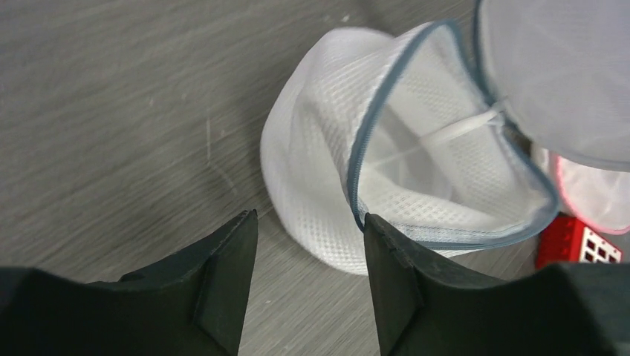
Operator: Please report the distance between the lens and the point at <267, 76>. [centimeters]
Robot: Maybe 24.6cm.
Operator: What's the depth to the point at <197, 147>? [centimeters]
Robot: It's 21.9cm away.
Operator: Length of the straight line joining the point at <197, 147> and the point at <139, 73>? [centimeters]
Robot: It's about 6.0cm.
